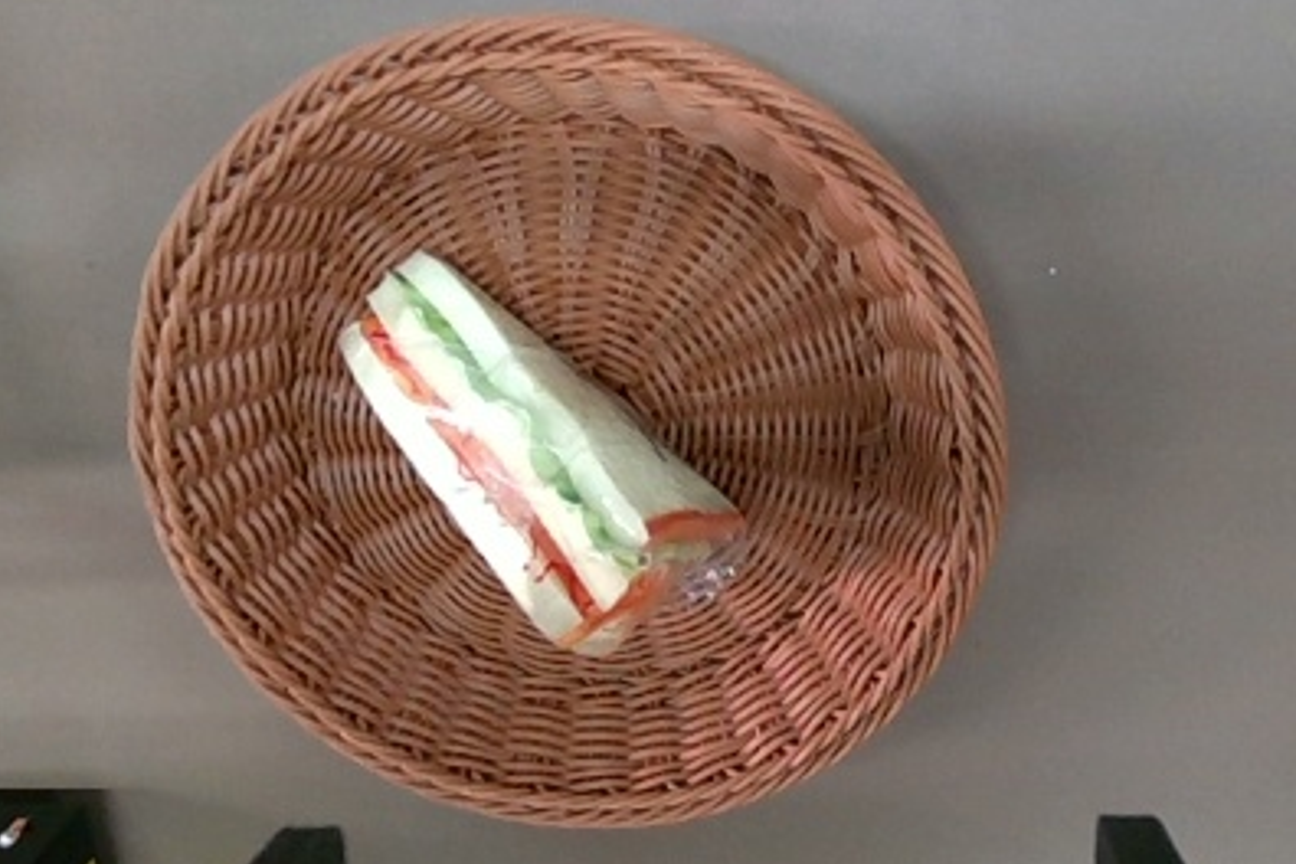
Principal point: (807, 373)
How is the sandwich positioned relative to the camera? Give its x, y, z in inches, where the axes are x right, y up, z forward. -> (-3.1, -0.9, 15.2)
